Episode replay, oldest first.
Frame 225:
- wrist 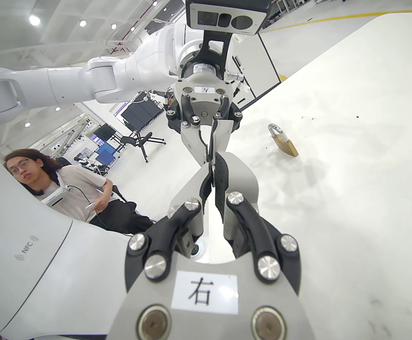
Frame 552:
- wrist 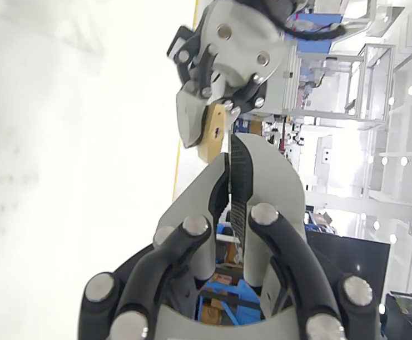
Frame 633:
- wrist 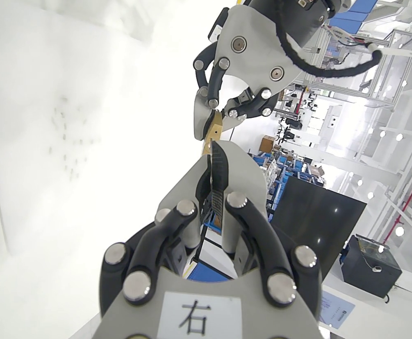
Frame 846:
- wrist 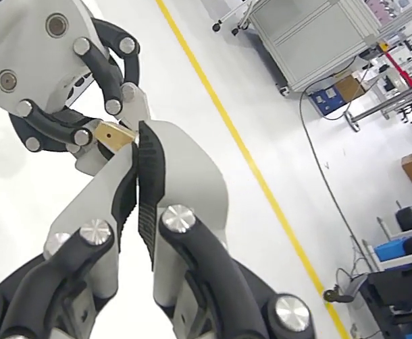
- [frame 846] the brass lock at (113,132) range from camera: 5.9 inches.
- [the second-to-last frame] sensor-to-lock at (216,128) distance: 7.3 inches.
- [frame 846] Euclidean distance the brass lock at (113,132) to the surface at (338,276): 104.6 inches.
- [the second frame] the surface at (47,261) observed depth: 13.4 inches.
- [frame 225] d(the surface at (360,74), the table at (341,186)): 9.4 inches.
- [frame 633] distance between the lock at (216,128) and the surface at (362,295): 161.7 inches.
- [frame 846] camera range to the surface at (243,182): 87.0 inches.
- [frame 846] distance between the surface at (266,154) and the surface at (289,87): 45.6 inches.
